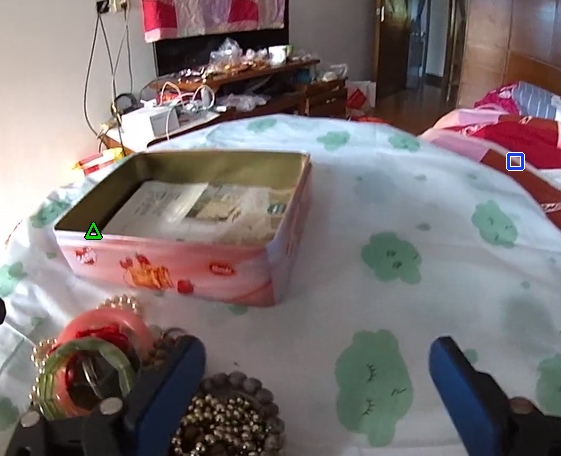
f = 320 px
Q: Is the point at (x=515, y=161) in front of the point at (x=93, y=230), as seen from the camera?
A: nope
